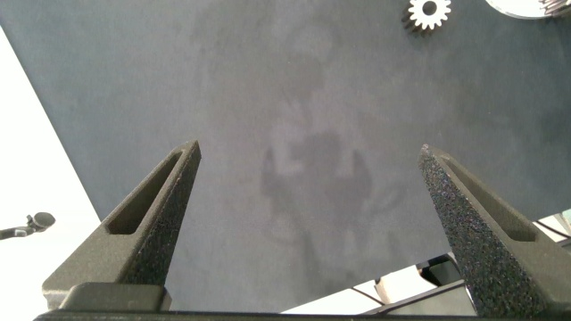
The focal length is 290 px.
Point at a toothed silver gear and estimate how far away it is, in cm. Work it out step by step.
Location: (425, 20)
Edge pixels: (411, 15), (446, 15)
Span in the image = 446 − 411 = 35 px
Actual span ≈ 3.5 cm
Depth = focal length × actual span / span in the image = 290 × 3.5 / 35 = 29.0 cm
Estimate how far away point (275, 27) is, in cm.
33.4
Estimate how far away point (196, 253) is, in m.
0.377
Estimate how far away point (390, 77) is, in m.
0.333
